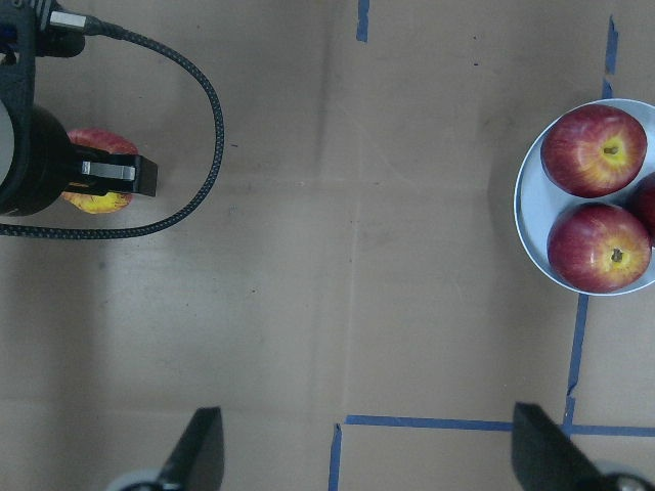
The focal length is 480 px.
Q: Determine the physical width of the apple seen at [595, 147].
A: Around 79 millimetres across.
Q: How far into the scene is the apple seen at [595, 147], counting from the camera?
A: Roughly 385 millimetres.
